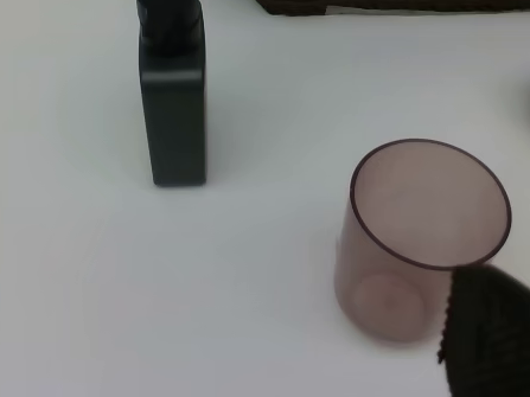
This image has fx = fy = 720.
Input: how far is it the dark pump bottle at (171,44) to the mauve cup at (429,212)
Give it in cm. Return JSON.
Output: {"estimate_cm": 15.0}
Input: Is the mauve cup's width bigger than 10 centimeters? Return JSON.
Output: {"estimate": false}
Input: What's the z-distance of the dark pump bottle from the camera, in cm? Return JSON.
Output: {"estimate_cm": 35.0}
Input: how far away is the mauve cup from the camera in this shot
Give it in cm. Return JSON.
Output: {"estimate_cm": 35.2}
